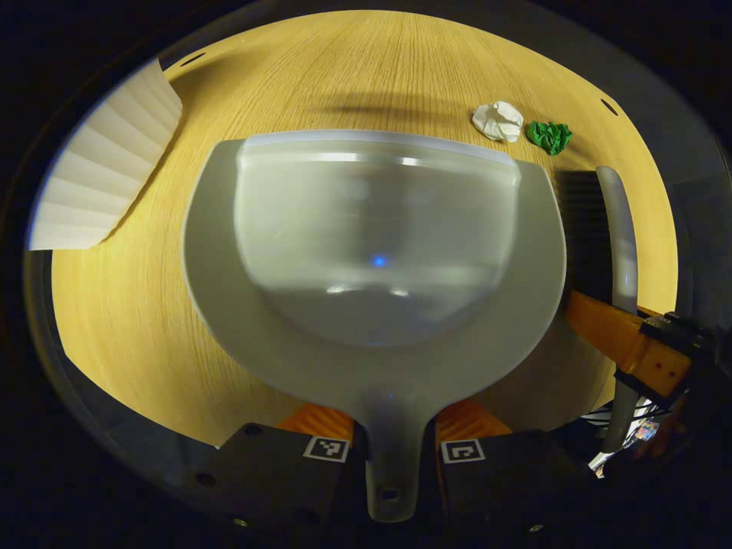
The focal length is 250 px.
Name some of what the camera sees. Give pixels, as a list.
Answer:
- grey dustpan (377,252)
- broom (618,252)
- wooden desktop (133,320)
- white ribbed garbage bin (107,168)

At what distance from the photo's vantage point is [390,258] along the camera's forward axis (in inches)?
6.21

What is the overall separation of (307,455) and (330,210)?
0.149 m

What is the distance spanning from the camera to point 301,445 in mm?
63

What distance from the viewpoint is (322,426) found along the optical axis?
0.082 m

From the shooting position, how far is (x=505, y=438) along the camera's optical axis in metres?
0.058

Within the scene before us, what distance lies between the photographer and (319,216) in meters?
0.153

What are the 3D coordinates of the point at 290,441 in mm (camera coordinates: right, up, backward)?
(-29, -67, -65)

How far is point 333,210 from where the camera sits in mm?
153

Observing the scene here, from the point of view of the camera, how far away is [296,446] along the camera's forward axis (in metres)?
0.062

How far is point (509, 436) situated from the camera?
0.058 m

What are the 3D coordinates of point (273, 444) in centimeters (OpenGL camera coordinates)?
(-3.5, -6.7, -6.1)

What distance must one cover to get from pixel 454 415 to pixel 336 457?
0.057 meters
